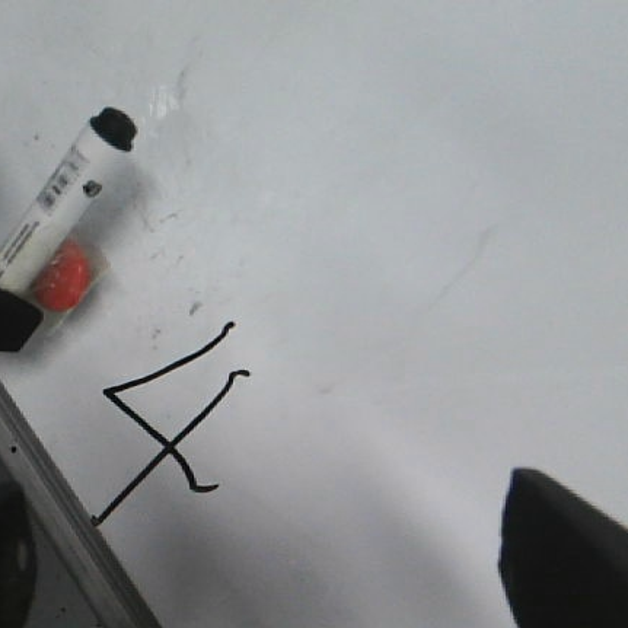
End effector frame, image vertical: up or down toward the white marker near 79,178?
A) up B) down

A)

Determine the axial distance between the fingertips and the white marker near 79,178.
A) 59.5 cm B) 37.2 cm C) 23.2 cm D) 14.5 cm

D)

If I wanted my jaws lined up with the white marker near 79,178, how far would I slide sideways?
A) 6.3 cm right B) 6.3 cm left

B)

